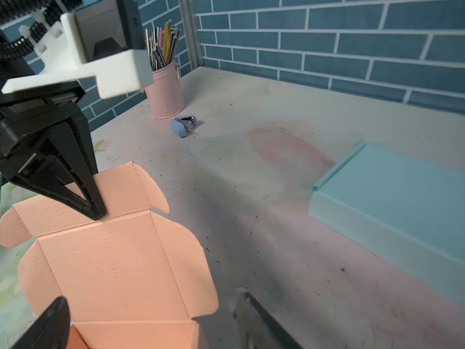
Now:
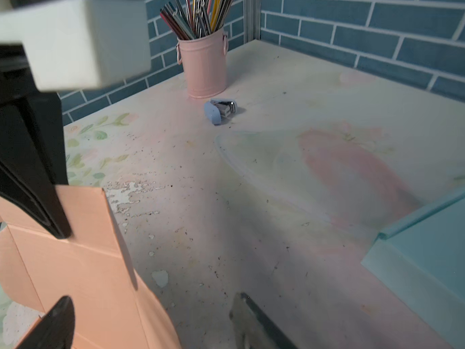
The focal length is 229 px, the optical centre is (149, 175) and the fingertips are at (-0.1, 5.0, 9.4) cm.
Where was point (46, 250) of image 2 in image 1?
[77, 243]
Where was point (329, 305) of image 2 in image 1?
[293, 248]
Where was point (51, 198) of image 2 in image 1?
[92, 184]
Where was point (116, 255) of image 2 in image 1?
[145, 212]
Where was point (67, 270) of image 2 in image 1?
[97, 255]
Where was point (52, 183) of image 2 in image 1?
[91, 174]
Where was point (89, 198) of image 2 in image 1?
[123, 171]
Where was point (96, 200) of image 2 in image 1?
[129, 171]
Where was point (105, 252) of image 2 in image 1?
[136, 214]
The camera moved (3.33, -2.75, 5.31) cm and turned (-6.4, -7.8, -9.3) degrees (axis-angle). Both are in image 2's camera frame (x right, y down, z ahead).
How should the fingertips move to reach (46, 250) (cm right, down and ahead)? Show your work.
Match in image 1: (77, 243)
Lens distortion: small
With the camera's turn undone = (77, 243) rotated by (6.4, 7.8, 9.3) degrees = (104, 205)
Disparity in x = 104 - 46 = 58 px
Pixels from centre = 104 - 149 = -45 px
Depth = (focal length * move right - pixels from centre * move ahead) / disparity = (229 * 3.33 - (-45) * 5.31) / 58 = (762.57 - (-238.95)) / 58 = 1001.52 / 58 = 17.3 cm
Right of the camera ~ -7.8 cm
Down from the camera ~ 5.3 cm
Offset = (right, down, depth) - fingertips = (-7.8, 5.3, 17.3) - (-0.1, 5.0, 9.4) = (-7.7, 0.3, 7.9) cm
If I closed now, would that point be between the fingertips? no
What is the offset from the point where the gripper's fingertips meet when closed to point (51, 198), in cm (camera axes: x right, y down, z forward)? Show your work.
Match in image 1: (92, 184)
Lens distortion: small
With the camera's turn undone = (92, 184) rotated by (6.4, 7.8, 9.3) degrees = (125, 152)
Disparity in x = 125 - 51 = 74 px
Pixels from centre = 125 - 149 = -24 px
Depth = (focal length * move right - pixels from centre * move ahead) / disparity = (229 * 3.33 - (-24) * 5.31) / 74 = (762.57 - (-127.44)) / 74 = 890.01 / 74 = 12.0 cm
Right of the camera = (x - centre x) * depth / focal length = (51 - 149) * 12.0 / 229 = -5.1 cm
Down from the camera = (y - centre y) * depth / focal length = (198 - 175) * 12.0 / 229 = 1.2 cm
Offset = (right, down, depth) - fingertips = (-5.1, 1.2, 12.0) - (-0.1, 5.0, 9.4) = (-5.0, -3.8, 2.6) cm
If I closed now, would that point be between the fingertips? no
